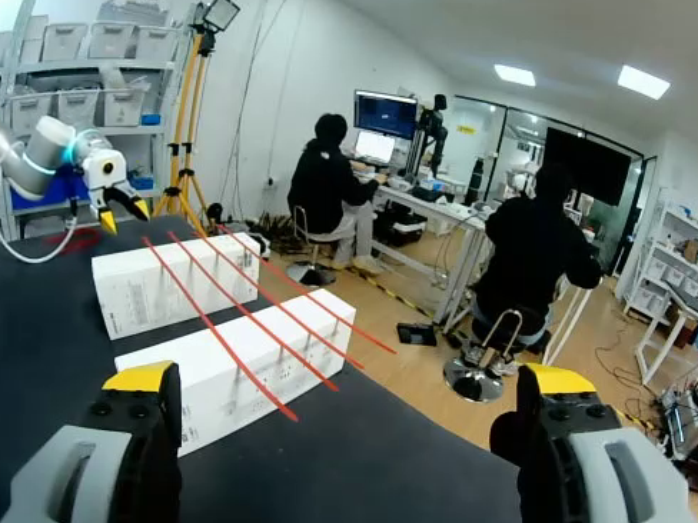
I want to know how far pixel (429,412) is from pixel (388,26). Answer in meters.
4.20
I want to know how far pixel (230,307) is from pixel (531,19). Answer in meters.
3.18
I want to know how far pixel (505,67) is from pixel (378,220). Answer in meters.
3.02
does pixel (505,67) exceed 5 m in distance from the camera
(Y/N)
N.
